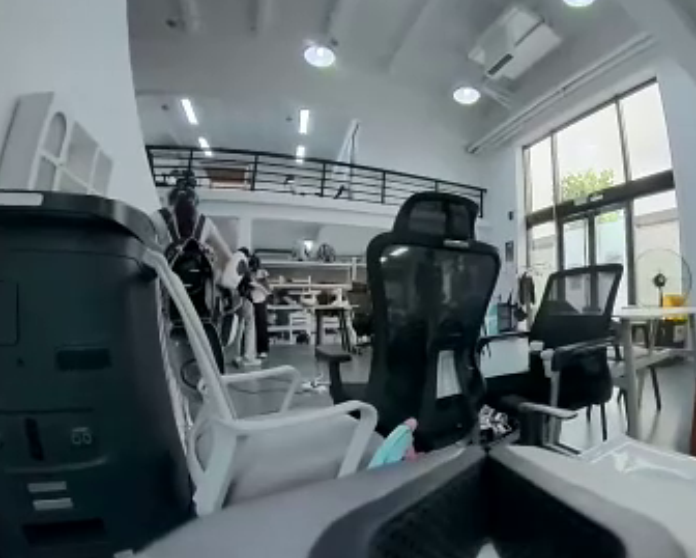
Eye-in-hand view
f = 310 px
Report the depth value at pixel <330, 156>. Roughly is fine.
about 601 cm
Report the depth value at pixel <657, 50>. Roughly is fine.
about 219 cm
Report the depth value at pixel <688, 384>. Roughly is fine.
about 159 cm
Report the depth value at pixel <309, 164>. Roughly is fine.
about 586 cm
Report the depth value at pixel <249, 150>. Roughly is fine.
about 576 cm
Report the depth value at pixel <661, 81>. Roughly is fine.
about 232 cm
